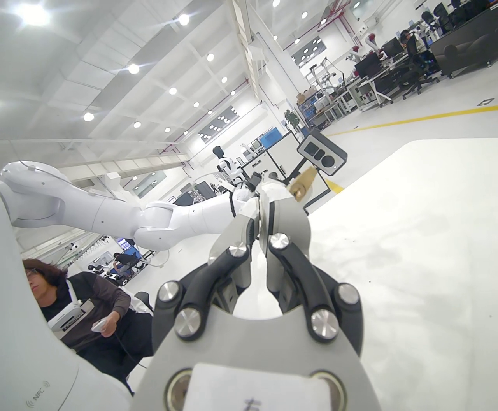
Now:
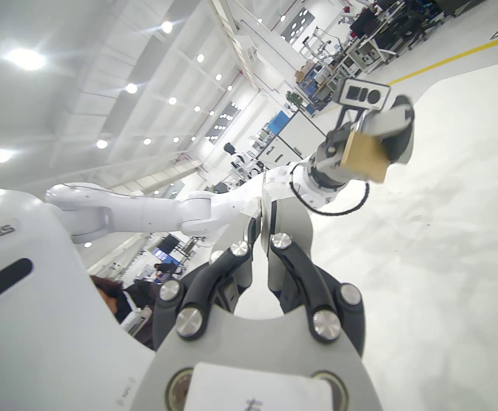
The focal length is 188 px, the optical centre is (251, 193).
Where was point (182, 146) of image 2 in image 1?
[172, 137]
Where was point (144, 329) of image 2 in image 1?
[81, 323]
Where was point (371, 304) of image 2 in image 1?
hidden
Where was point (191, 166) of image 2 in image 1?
[177, 159]
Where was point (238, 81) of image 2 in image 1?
[242, 88]
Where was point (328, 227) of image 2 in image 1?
hidden
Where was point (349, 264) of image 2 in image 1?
hidden
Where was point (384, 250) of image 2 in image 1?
hidden
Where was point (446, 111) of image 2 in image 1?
[414, 172]
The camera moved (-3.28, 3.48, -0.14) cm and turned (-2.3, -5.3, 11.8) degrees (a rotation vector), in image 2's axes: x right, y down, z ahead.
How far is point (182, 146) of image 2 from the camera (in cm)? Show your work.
Match in image 1: (172, 137)
Lens distortion: small
Without the rotation = (172, 137) rotated by (2.3, 5.3, -11.8) degrees = (181, 146)
Shift in x = 181 − 182 = -1 px, too small to triangulate
Depth by eye ≈ 621.4 cm
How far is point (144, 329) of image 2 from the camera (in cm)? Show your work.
Match in image 1: (81, 323)
Lens distortion: too large to triangulate
Depth by eye ≈ 92.3 cm
